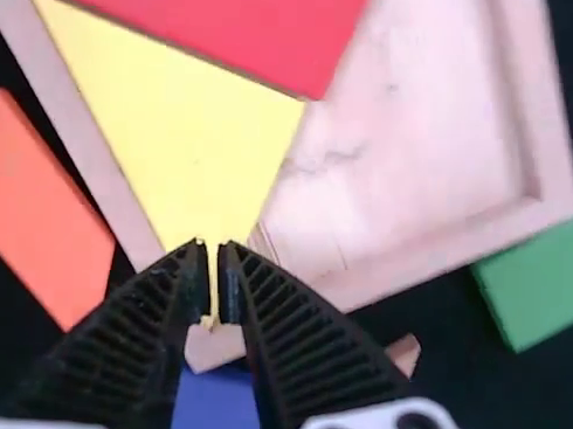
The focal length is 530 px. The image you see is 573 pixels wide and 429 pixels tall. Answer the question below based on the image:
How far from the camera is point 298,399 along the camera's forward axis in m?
0.084

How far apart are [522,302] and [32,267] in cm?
14.2

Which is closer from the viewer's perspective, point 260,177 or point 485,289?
point 260,177

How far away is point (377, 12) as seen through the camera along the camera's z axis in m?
0.135

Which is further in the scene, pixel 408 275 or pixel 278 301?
pixel 408 275

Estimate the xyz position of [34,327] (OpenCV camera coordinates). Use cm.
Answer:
(-7.4, 3.3, 15.4)

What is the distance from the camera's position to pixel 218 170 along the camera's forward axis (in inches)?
5.35

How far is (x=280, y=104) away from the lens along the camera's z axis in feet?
0.433

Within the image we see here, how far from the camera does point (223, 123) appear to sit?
0.132 meters

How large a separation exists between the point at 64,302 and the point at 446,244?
4.26 inches

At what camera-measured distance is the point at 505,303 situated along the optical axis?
169mm

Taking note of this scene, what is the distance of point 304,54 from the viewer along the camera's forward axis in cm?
12.8

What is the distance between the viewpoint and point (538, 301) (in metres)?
0.169

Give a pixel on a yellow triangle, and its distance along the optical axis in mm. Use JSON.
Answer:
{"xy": [183, 143], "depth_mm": 132}

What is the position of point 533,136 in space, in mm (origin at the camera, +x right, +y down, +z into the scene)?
(67, -21, 149)

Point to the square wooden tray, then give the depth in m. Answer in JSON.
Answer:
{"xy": [411, 150], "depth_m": 0.150}

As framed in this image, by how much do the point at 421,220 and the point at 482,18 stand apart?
57 millimetres

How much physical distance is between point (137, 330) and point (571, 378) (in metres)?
0.169

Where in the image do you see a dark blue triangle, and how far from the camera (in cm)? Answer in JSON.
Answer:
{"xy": [213, 406], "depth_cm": 16.4}
